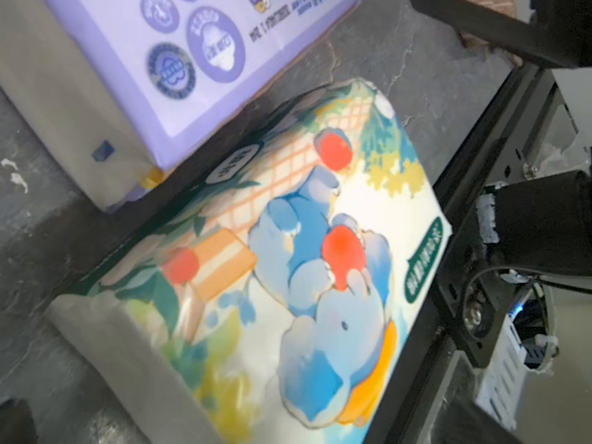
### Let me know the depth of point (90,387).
14.6 centimeters

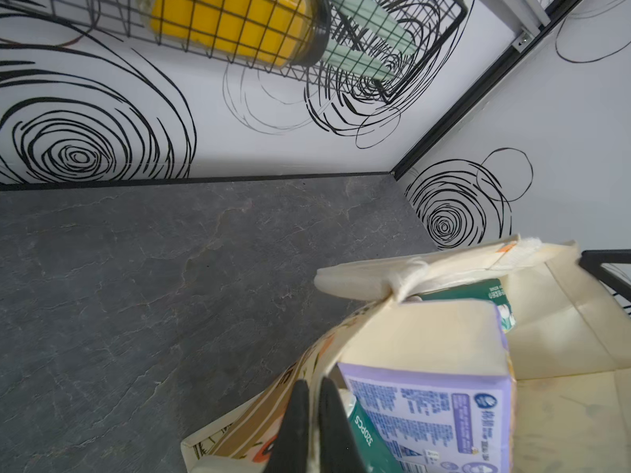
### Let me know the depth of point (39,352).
26.8 centimeters

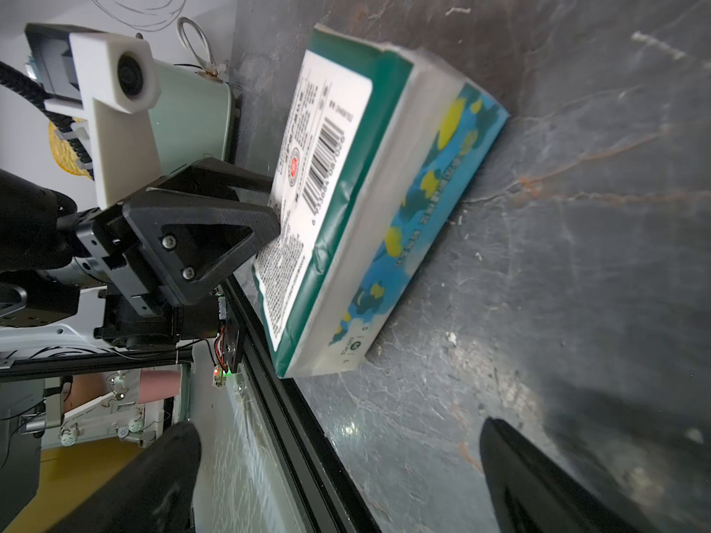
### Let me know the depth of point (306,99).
13.6 centimeters

